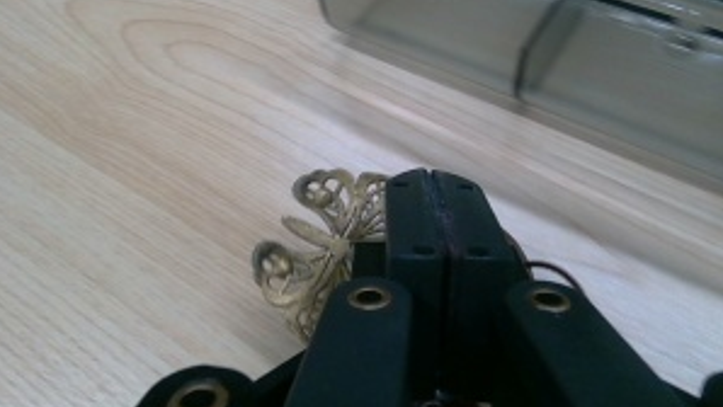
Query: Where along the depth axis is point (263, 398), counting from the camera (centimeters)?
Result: about 6.1 centimetres
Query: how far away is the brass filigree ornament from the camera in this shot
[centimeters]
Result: about 11.0 centimetres
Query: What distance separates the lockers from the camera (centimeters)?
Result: no lockers in view
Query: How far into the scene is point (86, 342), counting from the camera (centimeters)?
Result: about 12.3 centimetres
